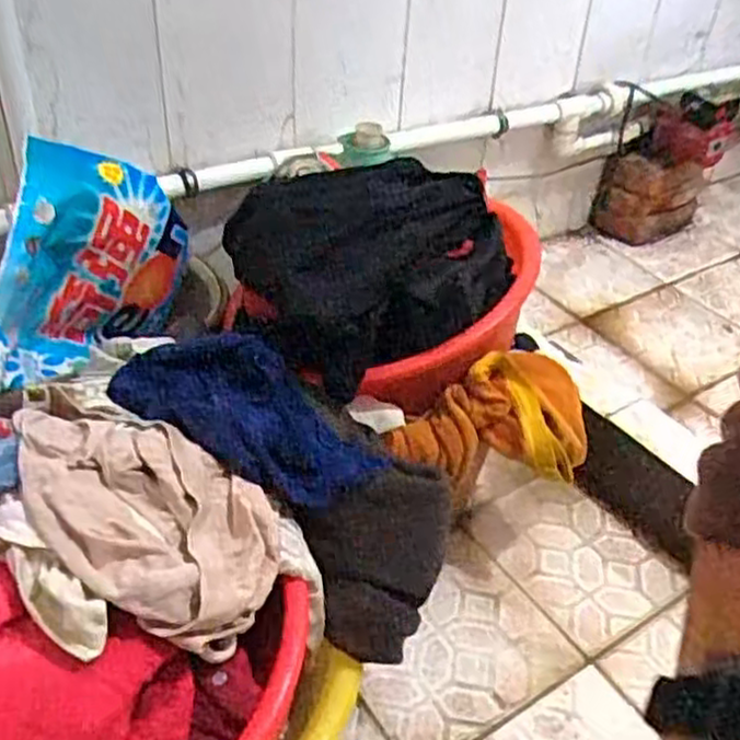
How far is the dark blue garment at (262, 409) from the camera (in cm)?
76.8
